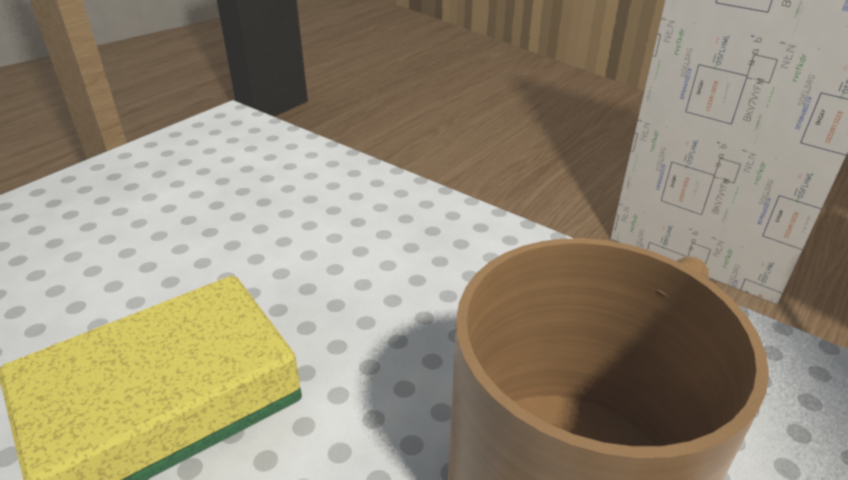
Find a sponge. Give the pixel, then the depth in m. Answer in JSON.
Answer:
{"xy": [149, 387], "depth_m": 0.227}

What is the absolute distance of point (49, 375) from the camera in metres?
0.23

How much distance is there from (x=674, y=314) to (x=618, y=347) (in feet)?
0.10

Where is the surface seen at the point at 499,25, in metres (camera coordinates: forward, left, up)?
(3.085, -0.371, 1.055)

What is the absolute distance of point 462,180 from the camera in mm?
2049

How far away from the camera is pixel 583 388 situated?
0.814 ft

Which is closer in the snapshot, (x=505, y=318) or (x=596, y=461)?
(x=596, y=461)

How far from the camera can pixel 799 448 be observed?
24.0cm

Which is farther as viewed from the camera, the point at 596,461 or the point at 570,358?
the point at 570,358

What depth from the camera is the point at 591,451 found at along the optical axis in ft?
0.47

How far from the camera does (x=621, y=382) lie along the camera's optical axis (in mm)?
237

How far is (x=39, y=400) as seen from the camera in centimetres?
22.2

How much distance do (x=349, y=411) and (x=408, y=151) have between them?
1988 millimetres

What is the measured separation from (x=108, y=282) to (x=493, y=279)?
0.702 feet

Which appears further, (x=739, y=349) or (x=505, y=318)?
(x=505, y=318)

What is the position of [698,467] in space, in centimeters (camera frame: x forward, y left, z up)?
(14.9, -6.5, -5.4)

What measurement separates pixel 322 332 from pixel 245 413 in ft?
0.19

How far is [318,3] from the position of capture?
3.60m
